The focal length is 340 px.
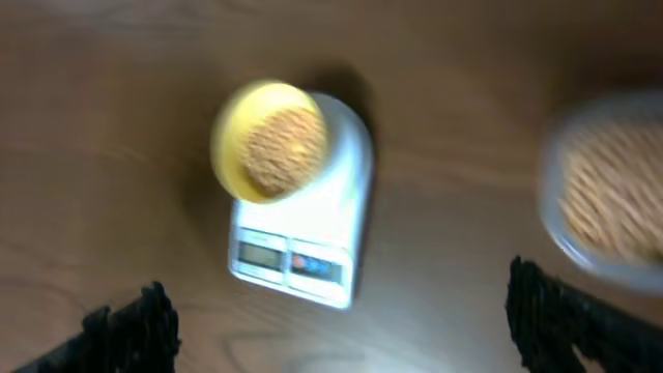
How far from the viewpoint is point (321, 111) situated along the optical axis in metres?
0.349

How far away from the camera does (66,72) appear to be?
638 millimetres

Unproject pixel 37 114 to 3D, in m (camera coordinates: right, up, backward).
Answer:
(-0.579, 0.141, -0.663)

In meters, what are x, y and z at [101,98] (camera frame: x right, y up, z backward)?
(-0.397, 0.150, -0.581)

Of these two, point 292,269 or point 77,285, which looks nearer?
point 292,269

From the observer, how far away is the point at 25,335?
58.3 cm

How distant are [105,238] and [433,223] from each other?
502 mm

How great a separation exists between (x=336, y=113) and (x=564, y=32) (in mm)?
221

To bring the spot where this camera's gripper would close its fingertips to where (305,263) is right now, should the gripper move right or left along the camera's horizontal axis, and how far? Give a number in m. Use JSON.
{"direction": "left", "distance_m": 0.025}

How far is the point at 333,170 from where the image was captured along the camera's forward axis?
33.6 cm

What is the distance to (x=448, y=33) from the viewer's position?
1.138 ft

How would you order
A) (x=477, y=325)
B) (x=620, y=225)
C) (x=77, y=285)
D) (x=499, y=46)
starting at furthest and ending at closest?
(x=77, y=285) > (x=499, y=46) > (x=477, y=325) > (x=620, y=225)

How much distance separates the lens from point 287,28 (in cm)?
43.4

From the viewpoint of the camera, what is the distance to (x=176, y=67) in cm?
51.1

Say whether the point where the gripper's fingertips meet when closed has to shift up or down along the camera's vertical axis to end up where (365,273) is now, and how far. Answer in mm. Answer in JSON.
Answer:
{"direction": "down", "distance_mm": 57}

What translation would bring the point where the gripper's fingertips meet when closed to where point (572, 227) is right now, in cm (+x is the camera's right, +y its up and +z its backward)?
(16.9, 0.6, -13.6)

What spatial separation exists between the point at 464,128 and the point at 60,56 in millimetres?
763

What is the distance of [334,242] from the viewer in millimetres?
346

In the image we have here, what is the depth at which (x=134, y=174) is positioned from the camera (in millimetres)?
520

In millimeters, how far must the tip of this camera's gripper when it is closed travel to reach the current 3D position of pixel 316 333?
298

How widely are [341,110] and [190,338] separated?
0.349m

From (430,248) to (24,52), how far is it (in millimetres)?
915

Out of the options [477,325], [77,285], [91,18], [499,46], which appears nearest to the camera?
[477,325]

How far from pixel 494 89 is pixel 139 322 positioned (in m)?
0.342

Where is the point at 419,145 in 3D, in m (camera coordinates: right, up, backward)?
(0.093, 0.040, -0.345)

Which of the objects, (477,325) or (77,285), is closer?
(477,325)
